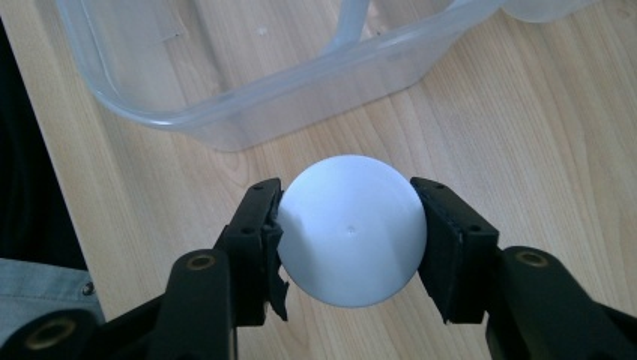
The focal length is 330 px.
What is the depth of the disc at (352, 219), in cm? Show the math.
Physical size: about 3.9 cm
Opposite edges: (352, 155), (352, 306)
Size in pixels = 306 - 155 = 151 px
Depth = focal length * physical size / size in pixels = 330 * 3.9 / 151 = 8.5 cm
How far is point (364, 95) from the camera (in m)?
0.200
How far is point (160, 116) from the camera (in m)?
0.123
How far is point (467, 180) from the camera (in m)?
0.225
